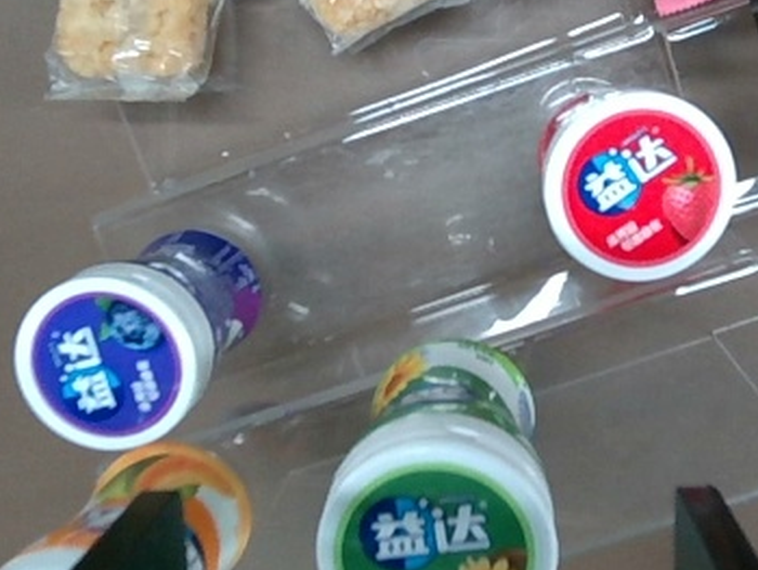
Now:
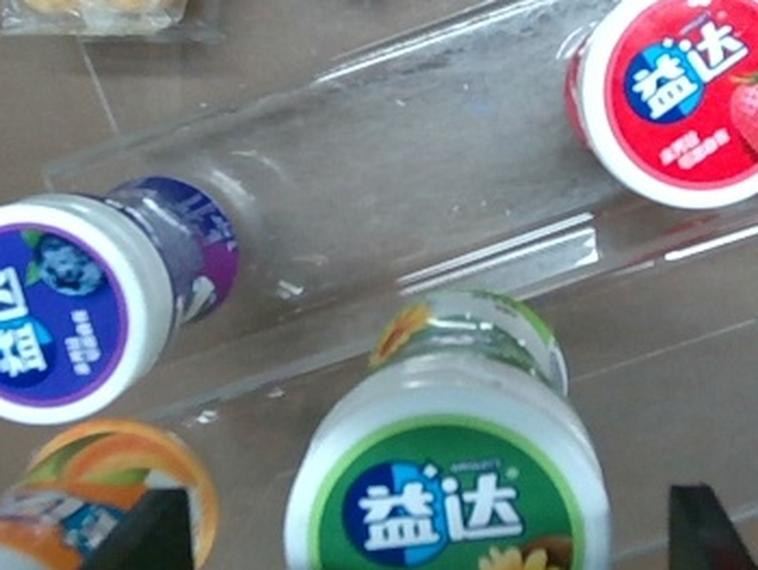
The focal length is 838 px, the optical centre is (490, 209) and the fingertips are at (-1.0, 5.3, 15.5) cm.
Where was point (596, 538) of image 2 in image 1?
[545, 551]
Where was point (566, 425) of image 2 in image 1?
[524, 468]
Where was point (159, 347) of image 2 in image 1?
[204, 386]
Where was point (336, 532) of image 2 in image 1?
[355, 547]
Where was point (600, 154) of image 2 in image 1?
[559, 238]
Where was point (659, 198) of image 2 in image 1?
[606, 273]
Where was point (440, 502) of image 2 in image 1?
[430, 525]
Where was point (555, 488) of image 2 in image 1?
[514, 516]
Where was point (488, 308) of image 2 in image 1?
[470, 358]
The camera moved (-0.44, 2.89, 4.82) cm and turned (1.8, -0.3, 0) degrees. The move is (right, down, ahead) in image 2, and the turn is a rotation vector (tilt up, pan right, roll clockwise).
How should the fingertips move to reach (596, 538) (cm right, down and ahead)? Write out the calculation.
Match in image 1: (545, 551)
Lens distortion: small
Without the rotation = (545, 551) rotated by (-1.8, 0.3, 0) degrees = (550, 582)
Parallax in x = 550 - 596 = -46 px
Pixels from centre = 550 - 490 = 60 px
Depth = (focal length · move right - pixels from centre · move ahead) / parallax = (838 · (-0.44) - 60 · 4.82) / (-46) = (-368.72 - 289.2) / (-46) = -657.92 / (-46) = 14.3 cm
Right of the camera = (x - centre x) · depth / focal length = (596 - 490) · 14.3 / 838 = 1.8 cm
Down from the camera = (y - centre y) · depth / focal length = (538 - 209) · 14.3 / 838 = 5.6 cm
From the fingertips = (right, down, depth) - fingertips = (1.8, 5.6, 14.3) - (-1.0, 5.3, 15.5) = (2.8, 0.3, -1.2) cm
Would closing now pinch that exact spot? maybe
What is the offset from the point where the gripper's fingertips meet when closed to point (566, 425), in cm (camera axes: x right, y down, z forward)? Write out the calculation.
Match in image 1: (524, 468)
Lens distortion: small
Without the rotation = (524, 468) rotated by (-1.8, 0.3, 0) degrees = (529, 497)
Parallax in y = 497 - 425 = 72 px
Pixels from centre = 497 - 209 = 288 px
Depth = (focal length · move down - pixels from centre · move ahead) / parallax = (838 · 2.89 - 288 · 4.82) / 72 = (2421.82 - 1388.16) / 72 = 1033.66 / 72 = 14.4 cm
Right of the camera = (x - centre x) · depth / focal length = (566 - 490) · 14.4 / 838 = 1.3 cm
Down from the camera = (y - centre y) · depth / focal length = (425 - 209) · 14.4 / 838 = 3.7 cm
From the fingertips = (right, down, depth) - fingertips = (1.3, 3.7, 14.4) - (-1.0, 5.3, 15.5) = (2.3, -1.6, -1.1) cm
Would closing now pinch that exact spot? maybe
